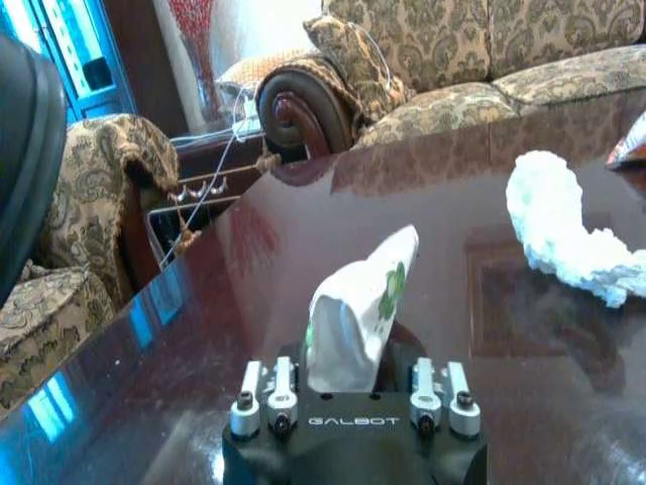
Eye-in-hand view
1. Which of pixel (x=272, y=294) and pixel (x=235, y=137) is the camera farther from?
pixel (x=235, y=137)
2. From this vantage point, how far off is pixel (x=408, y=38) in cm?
145.2 cm
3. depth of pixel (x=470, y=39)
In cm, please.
138.8 cm
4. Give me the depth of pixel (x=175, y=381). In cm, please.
24.2 cm
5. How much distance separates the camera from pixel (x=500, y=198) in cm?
35.9 cm
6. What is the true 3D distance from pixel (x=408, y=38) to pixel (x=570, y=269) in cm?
143.9 cm
